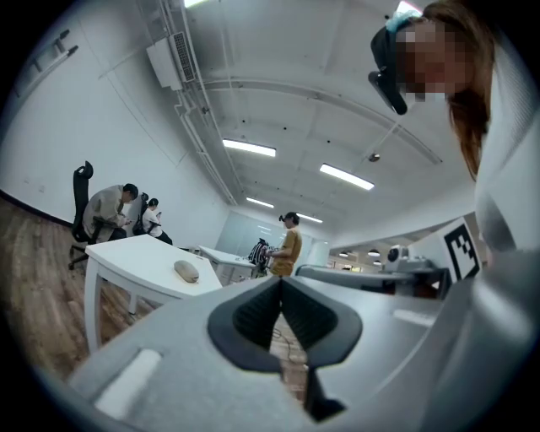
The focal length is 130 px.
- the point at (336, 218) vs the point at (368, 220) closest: the point at (368, 220)
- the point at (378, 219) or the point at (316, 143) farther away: the point at (378, 219)
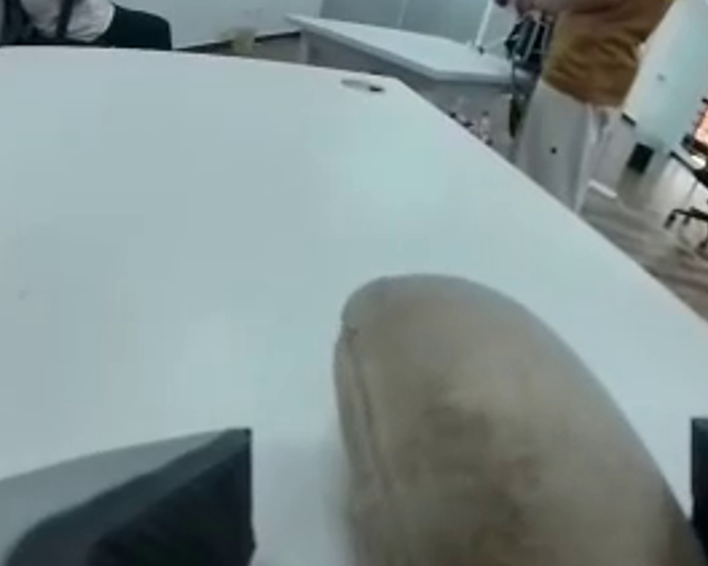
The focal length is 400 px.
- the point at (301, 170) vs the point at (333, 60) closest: the point at (301, 170)
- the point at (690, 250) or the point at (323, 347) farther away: the point at (690, 250)
